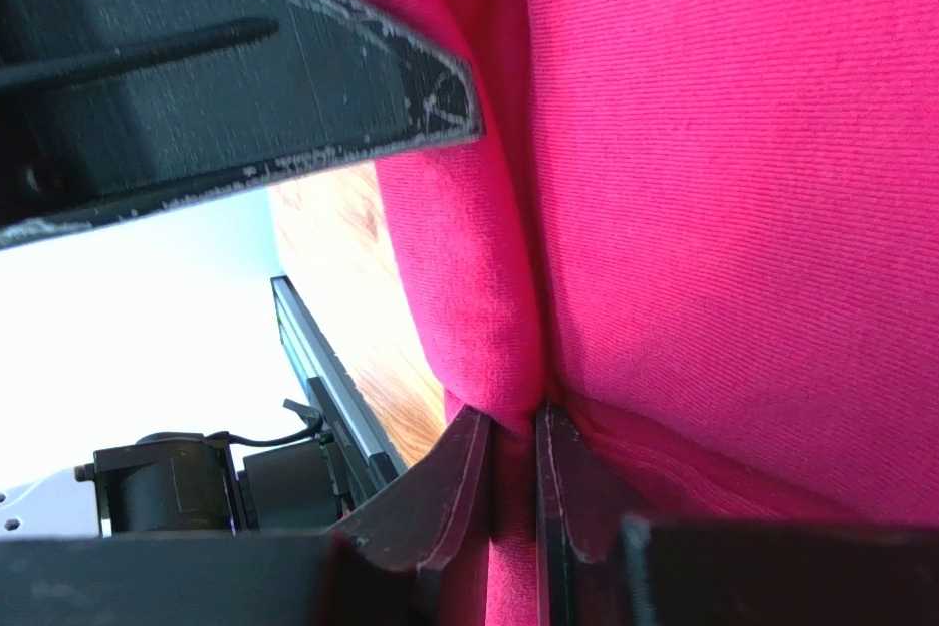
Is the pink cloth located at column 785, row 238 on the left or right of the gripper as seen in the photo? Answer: right
